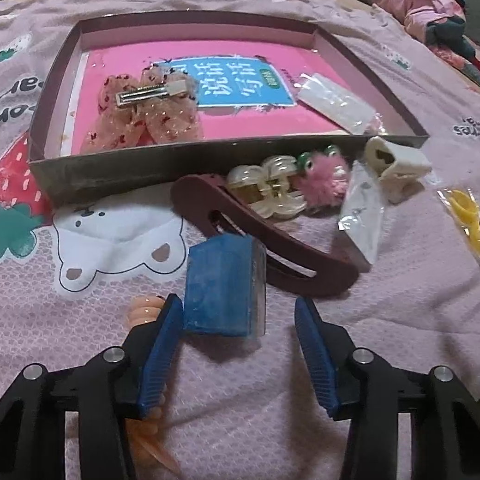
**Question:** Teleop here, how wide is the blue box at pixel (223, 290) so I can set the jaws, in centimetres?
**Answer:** ~3.3 cm.

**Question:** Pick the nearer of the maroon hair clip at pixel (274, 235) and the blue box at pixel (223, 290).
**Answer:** The blue box.

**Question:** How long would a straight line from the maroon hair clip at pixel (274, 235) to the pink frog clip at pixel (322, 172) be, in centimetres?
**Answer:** ~5.6 cm.

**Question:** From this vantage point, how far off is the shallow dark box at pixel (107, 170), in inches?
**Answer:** ~5.4 in.

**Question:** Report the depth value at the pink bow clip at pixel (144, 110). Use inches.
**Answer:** ~6.5 in.

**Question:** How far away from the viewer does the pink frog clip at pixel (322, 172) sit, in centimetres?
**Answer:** ~16.0 cm.

